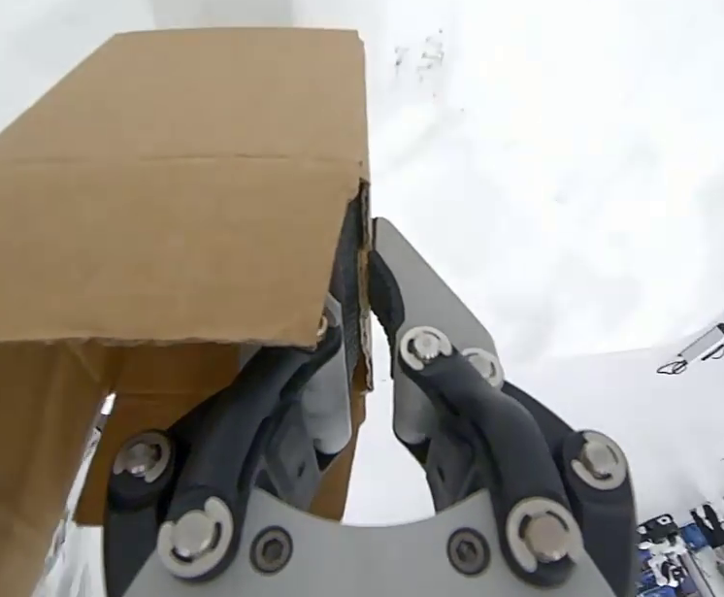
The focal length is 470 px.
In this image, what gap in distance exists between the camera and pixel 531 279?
0.345m

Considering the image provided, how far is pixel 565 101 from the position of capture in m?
0.227

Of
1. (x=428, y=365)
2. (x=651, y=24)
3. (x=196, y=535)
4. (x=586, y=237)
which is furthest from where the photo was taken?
(x=586, y=237)

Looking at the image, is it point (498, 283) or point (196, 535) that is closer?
point (196, 535)

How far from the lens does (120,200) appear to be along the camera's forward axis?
81 millimetres

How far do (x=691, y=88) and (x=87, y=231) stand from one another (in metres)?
0.301

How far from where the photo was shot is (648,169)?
0.923 ft

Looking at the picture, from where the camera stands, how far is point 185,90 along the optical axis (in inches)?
4.12

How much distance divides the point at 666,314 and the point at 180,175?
487 mm

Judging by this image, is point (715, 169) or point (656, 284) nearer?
point (715, 169)

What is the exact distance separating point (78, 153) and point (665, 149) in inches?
12.27

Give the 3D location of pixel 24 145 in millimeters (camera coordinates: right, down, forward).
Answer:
(-72, -32, 94)

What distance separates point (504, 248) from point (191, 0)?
0.233m

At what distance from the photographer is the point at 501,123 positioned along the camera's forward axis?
0.229 metres

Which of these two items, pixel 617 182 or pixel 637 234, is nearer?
pixel 617 182

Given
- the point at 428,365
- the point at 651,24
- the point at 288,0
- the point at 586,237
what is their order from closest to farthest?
the point at 428,365, the point at 288,0, the point at 651,24, the point at 586,237

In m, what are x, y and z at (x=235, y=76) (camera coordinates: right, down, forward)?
(-0.032, -0.055, 0.109)

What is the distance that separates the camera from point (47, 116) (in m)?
0.101

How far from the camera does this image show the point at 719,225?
0.350 m

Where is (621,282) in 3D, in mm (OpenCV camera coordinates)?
(215, -12, 380)

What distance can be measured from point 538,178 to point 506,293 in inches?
4.29

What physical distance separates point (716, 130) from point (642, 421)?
353.4 cm

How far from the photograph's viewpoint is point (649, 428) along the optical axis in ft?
11.142
